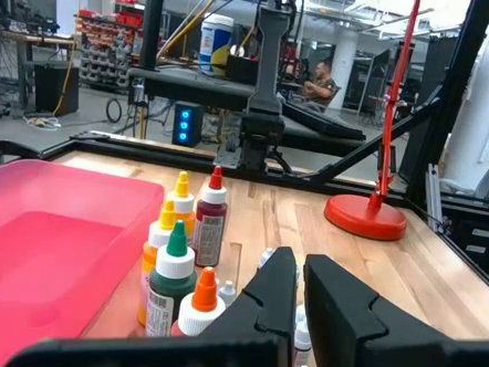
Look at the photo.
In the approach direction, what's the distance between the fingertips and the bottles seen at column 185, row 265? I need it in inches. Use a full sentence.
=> The bottles seen at column 185, row 265 lies ahead of the gripper tips, along the gripper axis, by 5.2 in.
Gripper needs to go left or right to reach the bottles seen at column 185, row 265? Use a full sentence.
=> To line up with the bottles seen at column 185, row 265, the gripper must shift left.
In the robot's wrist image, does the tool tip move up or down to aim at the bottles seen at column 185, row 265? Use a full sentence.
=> To aim directly at the bottles seen at column 185, row 265, the end effector must shift, in its own camera frame, down.
